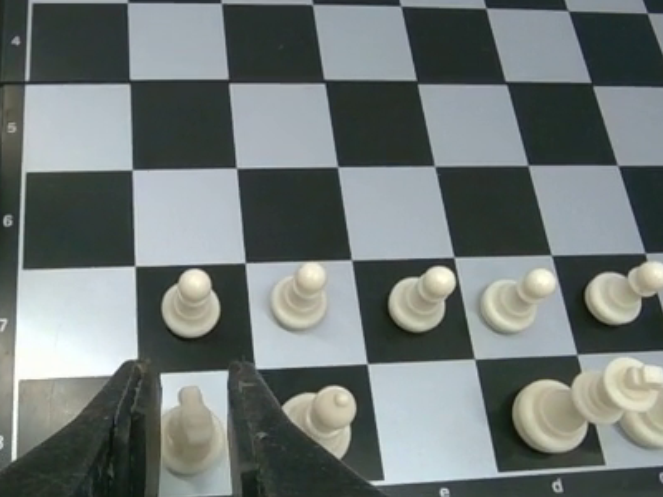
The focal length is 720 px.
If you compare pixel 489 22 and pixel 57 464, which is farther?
pixel 489 22

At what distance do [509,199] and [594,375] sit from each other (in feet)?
0.238

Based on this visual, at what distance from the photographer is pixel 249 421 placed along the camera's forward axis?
0.105m

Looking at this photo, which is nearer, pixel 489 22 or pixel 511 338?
pixel 511 338

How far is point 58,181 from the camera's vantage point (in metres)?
0.203

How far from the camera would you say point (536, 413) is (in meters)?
0.199

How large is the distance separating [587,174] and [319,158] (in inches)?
3.48

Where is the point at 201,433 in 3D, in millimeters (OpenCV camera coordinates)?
(-33, 47, 178)

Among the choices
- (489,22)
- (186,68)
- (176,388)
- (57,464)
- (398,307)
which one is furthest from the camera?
(489,22)

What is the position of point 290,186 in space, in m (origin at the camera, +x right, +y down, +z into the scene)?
(-0.013, -0.019, 0.221)

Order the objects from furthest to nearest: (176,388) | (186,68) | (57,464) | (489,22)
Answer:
(489,22) > (186,68) > (176,388) > (57,464)

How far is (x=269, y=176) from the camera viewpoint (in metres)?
0.220

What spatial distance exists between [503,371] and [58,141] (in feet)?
0.479

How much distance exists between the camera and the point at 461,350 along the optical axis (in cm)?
21.1

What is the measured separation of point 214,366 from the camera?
0.191m

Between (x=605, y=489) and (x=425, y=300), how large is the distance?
0.071 m

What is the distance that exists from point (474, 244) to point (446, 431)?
0.194 feet

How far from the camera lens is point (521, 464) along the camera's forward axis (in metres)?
0.200

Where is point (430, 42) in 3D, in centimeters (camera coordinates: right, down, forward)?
(3.2, -7.0, 25.8)

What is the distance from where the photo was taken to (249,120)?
22.8 centimetres

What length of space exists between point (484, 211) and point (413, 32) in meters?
0.070

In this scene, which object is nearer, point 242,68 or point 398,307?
point 398,307

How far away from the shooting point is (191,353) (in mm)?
191
